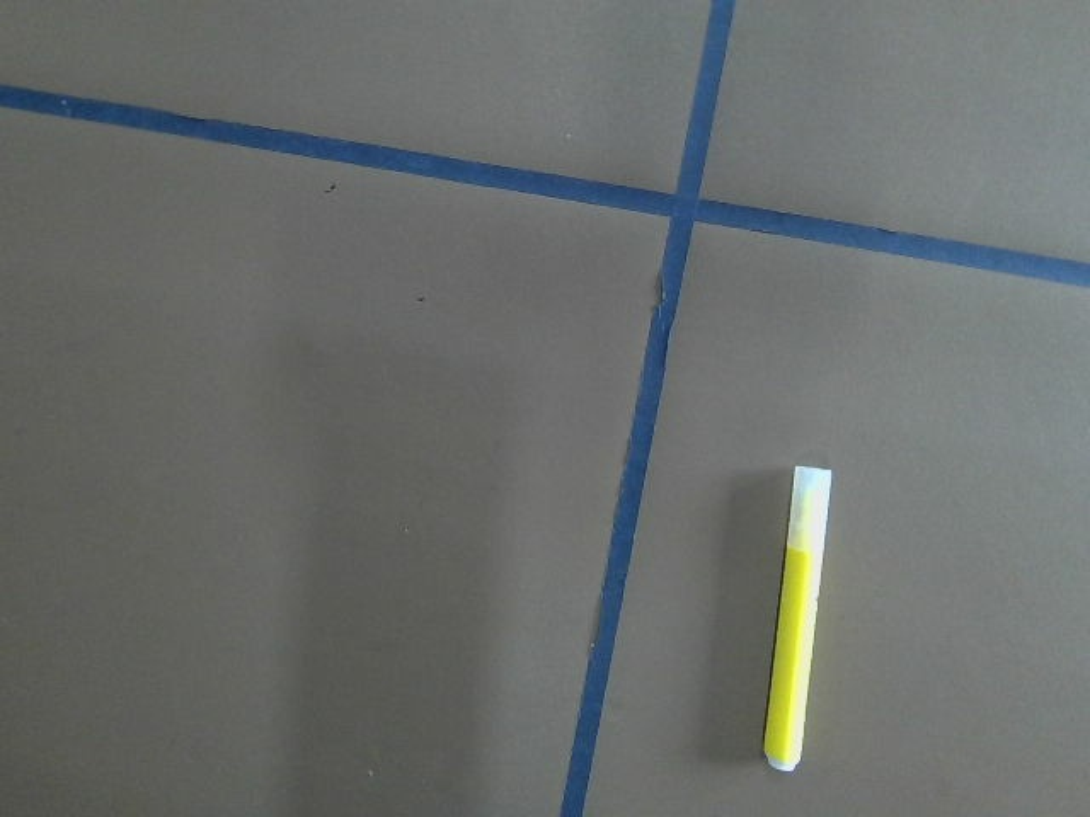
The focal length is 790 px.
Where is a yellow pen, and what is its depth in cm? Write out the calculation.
Location: (796, 620)
Opposite edges: (780, 770), (813, 468)
Size in pixels = √((813 - 780)² + (770 - 468)²) = 304 px
True size ≈ 13.4 cm
Depth = focal length · true size / size in pixels = 790 · 13.4 / 304 = 34.8 cm
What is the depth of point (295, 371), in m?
0.36
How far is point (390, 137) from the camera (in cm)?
35.9
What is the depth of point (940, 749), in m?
0.35
